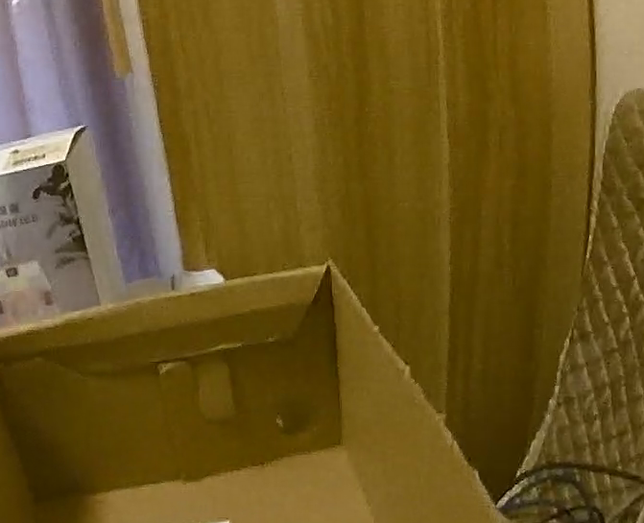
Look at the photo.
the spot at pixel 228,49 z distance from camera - 68.1 cm
